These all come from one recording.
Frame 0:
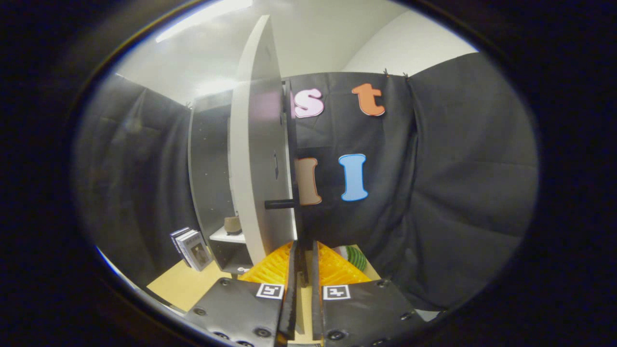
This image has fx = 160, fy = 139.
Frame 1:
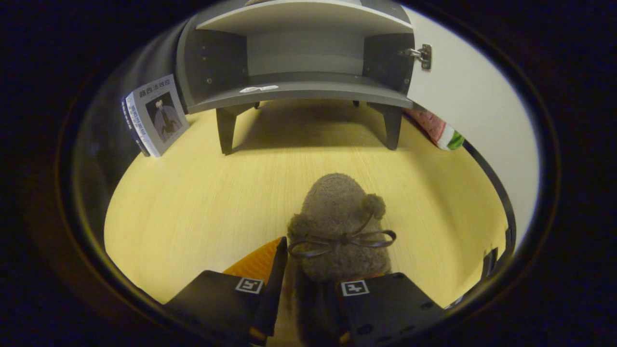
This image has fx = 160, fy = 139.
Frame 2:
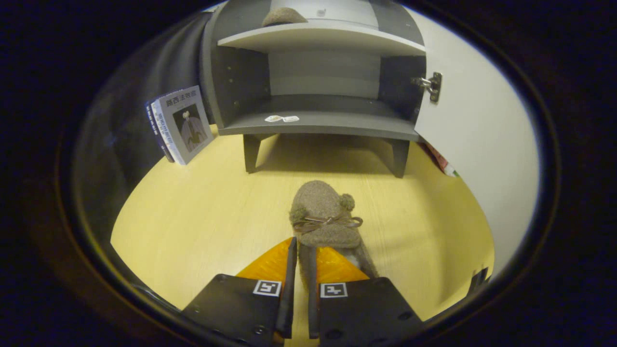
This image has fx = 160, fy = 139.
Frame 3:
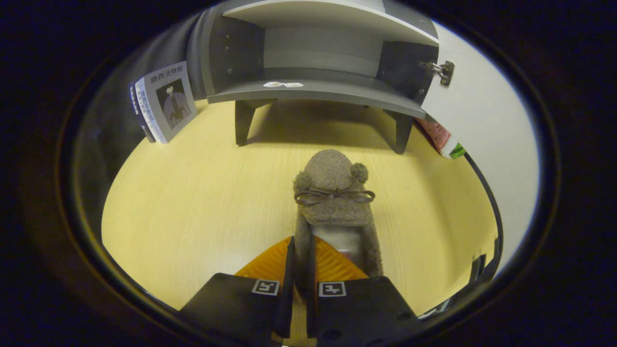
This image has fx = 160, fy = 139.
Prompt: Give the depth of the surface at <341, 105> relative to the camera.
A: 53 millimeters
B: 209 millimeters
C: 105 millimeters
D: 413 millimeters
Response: D

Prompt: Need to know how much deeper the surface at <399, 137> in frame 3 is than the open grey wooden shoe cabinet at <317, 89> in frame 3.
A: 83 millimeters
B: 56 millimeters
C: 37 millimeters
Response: A

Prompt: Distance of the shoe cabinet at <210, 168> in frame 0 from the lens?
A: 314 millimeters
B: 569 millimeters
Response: B

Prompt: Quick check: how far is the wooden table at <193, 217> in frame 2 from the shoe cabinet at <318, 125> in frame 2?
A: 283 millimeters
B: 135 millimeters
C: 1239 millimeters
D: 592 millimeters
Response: A

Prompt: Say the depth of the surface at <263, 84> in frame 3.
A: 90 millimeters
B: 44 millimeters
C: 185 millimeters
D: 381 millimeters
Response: C

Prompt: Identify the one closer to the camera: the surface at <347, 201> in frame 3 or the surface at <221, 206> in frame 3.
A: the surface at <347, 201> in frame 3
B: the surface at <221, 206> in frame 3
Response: A

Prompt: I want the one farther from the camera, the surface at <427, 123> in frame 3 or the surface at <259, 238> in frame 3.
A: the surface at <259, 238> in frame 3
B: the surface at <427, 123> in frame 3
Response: B

